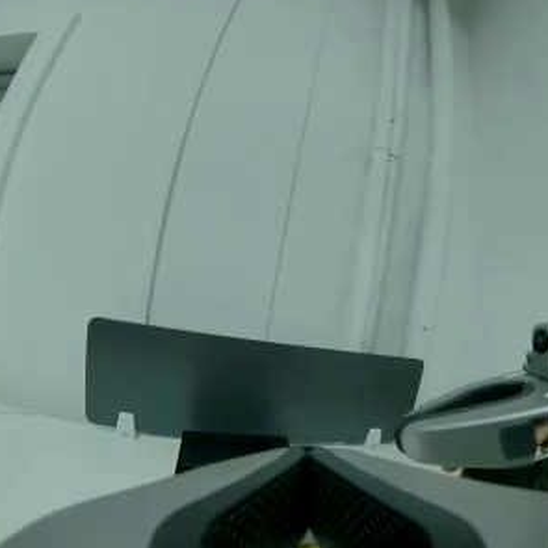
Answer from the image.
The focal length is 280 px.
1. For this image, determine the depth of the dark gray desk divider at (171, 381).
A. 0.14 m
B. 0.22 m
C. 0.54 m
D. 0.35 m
C.
